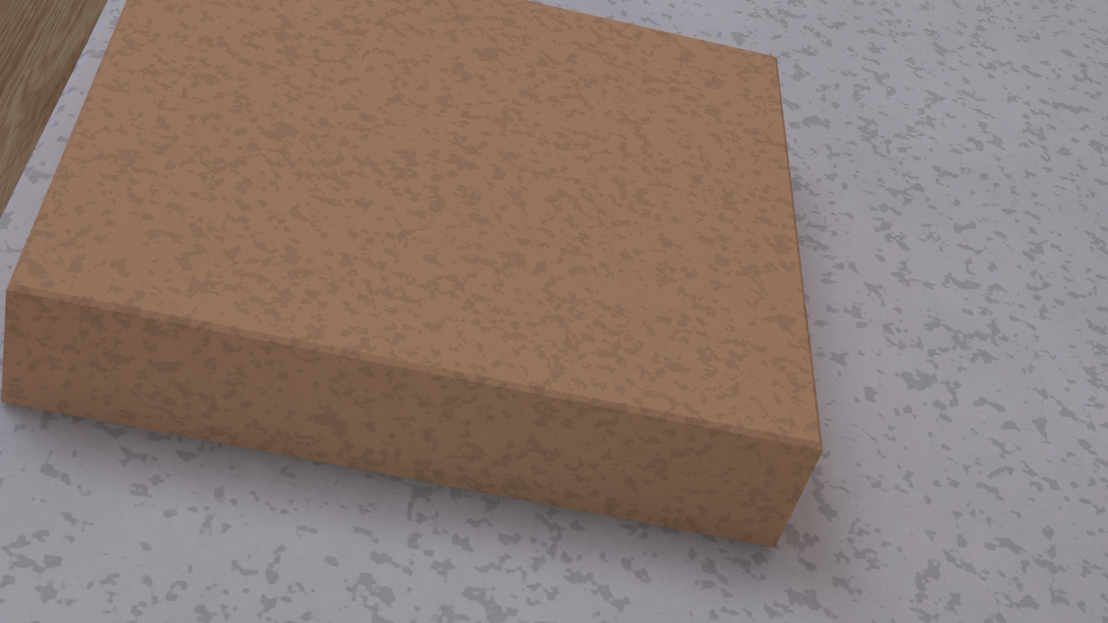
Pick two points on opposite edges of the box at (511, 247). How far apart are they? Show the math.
Actual span ≈ 12.9 cm
Endpoints: (59, 162), (805, 303)
Span in the image = sqrt((805 - 59)^2 + (303 - 162)^2) = 759 px
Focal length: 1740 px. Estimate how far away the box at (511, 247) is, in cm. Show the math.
Distance from the camera = focal length * actual span / span in the image = 1740 * 12.9 / 759 = 29.6 cm
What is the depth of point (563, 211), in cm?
30.8
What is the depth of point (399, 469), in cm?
28.5
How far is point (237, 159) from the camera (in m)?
0.297
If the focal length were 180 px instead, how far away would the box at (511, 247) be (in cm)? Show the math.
Distance from the camera = focal length * actual span / span in the image = 180 * 12.9 / 759 = 3.1 cm
